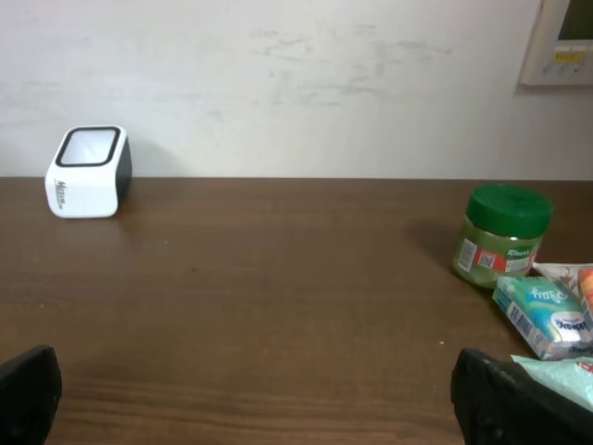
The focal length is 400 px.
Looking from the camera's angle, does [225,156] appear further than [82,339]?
Yes

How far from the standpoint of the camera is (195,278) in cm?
39.9

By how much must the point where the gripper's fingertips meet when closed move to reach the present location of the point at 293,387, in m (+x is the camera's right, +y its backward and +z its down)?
(0.008, -0.200, 0.086)

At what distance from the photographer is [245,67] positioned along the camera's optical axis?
548 mm

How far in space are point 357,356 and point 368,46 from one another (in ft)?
1.339

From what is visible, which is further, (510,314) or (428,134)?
(428,134)

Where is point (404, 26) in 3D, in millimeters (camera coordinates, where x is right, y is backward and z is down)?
(139, -535, -254)

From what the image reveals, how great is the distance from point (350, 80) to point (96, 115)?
373 mm

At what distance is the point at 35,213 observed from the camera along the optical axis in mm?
504

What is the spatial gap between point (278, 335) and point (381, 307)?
0.101 m

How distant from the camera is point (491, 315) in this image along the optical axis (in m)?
0.374

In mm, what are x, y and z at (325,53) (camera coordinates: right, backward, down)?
(38, -546, -228)

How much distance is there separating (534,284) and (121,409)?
0.341 metres

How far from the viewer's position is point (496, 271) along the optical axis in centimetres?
39.0

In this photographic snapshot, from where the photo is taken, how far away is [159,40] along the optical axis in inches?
20.67

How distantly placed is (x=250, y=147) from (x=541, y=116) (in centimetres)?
41.7

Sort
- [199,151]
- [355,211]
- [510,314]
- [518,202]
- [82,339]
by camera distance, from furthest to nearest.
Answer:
[199,151] > [355,211] > [518,202] > [510,314] > [82,339]

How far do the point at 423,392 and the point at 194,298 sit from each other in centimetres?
20.8

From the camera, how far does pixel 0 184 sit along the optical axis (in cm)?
57.8

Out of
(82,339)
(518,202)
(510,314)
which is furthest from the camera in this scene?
(518,202)

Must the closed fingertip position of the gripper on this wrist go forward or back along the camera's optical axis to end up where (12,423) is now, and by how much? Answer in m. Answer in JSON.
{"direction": "back", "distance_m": 0.021}

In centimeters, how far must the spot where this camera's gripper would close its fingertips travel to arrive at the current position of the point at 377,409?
22.1

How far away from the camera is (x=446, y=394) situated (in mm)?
298

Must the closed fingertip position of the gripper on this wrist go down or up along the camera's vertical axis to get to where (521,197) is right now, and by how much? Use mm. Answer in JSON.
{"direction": "up", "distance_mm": 58}

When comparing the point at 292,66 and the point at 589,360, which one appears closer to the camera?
the point at 589,360

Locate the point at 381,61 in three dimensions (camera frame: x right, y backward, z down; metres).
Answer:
(0.113, -0.555, -0.218)

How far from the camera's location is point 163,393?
28.1 centimetres
